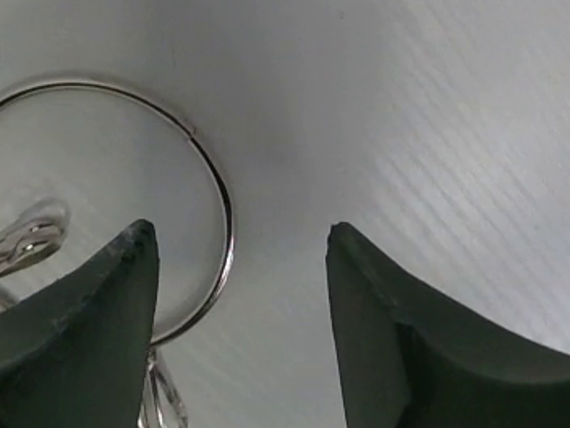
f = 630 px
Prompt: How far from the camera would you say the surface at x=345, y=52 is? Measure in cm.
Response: 15.6 cm

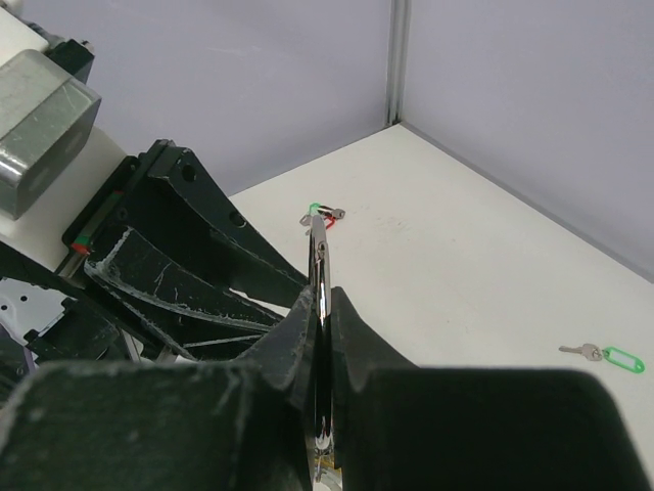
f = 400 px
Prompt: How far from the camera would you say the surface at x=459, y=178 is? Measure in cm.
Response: 80.7 cm

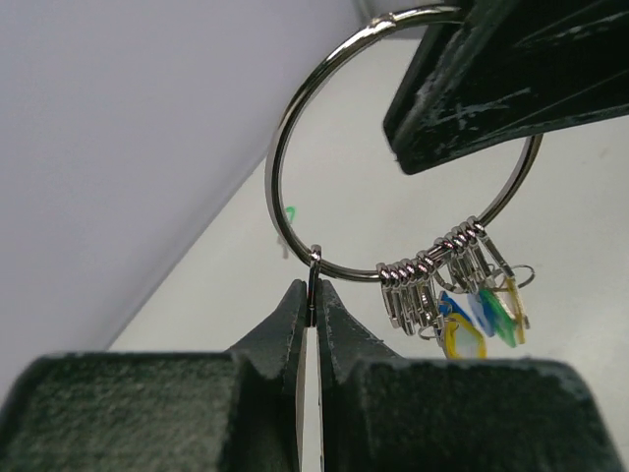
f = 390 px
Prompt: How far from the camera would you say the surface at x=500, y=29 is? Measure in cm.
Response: 8.4 cm

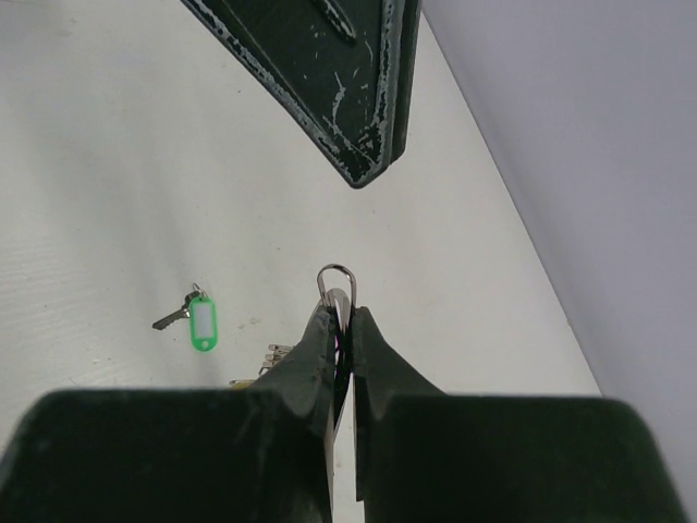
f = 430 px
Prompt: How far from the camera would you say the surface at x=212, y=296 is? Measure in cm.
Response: 38.3 cm

